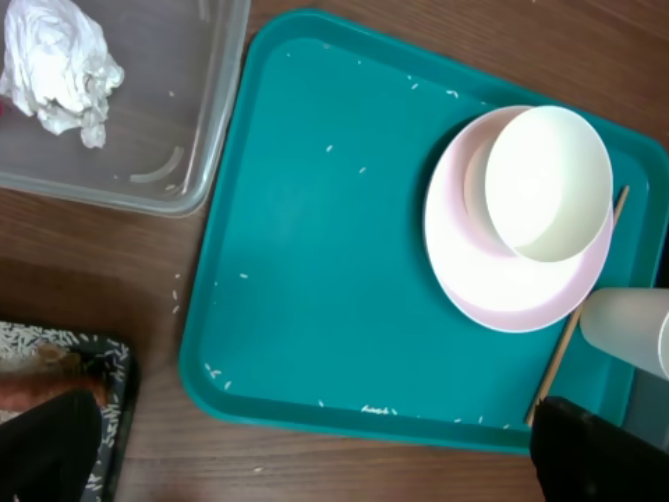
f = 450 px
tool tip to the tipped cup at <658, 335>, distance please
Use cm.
roughly 35.2 centimetres
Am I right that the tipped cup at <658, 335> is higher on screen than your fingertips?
yes
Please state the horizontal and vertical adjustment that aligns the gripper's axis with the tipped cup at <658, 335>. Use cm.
right by 25.5 centimetres, down by 13.1 centimetres
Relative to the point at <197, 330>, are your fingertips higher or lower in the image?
lower
